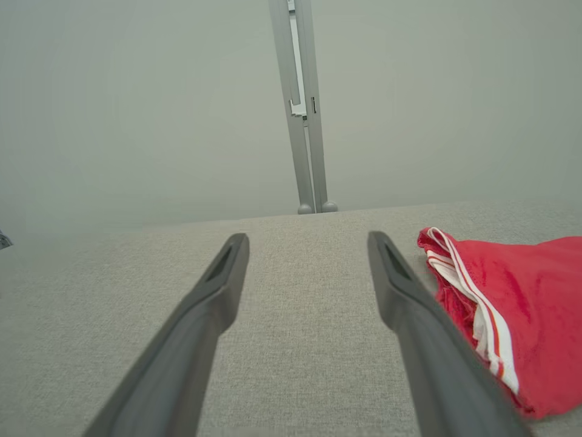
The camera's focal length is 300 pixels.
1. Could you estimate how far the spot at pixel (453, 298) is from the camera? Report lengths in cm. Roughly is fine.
Its depth is about 26 cm.
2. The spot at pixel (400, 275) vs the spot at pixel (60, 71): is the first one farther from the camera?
nope
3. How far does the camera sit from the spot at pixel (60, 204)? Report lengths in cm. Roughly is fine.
87 cm or so.
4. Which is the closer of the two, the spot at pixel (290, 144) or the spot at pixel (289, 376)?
The spot at pixel (289, 376) sits closer.
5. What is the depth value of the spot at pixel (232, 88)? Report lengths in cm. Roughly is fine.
Approximately 68 cm.
